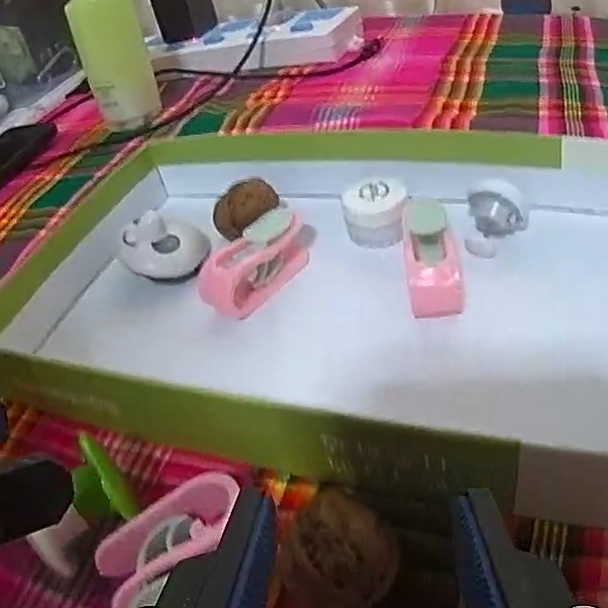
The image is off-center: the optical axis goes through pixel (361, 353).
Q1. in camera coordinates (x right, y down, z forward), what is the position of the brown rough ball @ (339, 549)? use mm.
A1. (-4, 44, 132)

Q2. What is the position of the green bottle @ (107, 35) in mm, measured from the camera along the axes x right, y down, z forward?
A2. (-173, -219, 354)

